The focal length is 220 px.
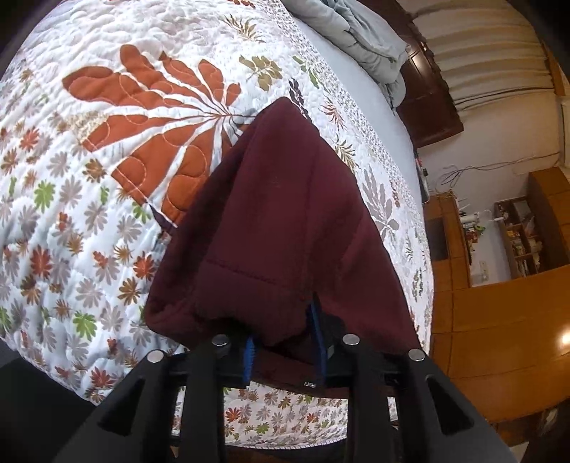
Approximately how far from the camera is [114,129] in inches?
3.16

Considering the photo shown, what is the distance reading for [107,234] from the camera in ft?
0.262

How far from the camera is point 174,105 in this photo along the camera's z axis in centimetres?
11.1

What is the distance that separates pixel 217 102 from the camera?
14.0 centimetres

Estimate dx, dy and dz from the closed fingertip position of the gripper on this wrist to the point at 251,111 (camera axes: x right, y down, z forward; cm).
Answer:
(-3.0, -15.4, 4.1)

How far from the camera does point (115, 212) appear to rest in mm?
84

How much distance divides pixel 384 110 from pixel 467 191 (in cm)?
179.6

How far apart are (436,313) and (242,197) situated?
1.891 meters

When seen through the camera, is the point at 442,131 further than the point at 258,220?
Yes

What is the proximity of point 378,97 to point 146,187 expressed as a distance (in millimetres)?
1218

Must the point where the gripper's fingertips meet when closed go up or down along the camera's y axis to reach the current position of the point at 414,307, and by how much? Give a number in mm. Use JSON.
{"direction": "down", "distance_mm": 139}

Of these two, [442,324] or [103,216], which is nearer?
[103,216]

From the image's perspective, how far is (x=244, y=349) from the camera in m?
0.076

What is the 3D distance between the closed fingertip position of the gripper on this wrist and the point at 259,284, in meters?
0.041

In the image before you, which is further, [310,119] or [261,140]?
[310,119]

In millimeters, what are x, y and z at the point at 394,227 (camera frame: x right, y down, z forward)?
(255, -37, 460)

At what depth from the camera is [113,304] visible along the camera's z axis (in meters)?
0.079

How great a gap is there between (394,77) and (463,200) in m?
1.793

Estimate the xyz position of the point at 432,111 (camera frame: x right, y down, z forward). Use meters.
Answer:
(1.262, -1.120, 1.292)

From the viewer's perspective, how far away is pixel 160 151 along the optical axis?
0.338 feet

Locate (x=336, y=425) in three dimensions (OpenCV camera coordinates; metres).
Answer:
(0.069, 0.242, 0.209)

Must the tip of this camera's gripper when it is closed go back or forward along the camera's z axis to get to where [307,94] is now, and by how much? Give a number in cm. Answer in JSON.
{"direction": "forward", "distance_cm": 17.5}

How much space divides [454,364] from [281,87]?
1.835 m

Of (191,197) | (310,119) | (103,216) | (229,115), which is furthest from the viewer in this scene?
(310,119)

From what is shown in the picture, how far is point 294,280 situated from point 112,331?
97mm

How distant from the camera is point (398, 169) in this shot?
685mm

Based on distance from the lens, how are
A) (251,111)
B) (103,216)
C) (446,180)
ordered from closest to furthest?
(103,216), (251,111), (446,180)
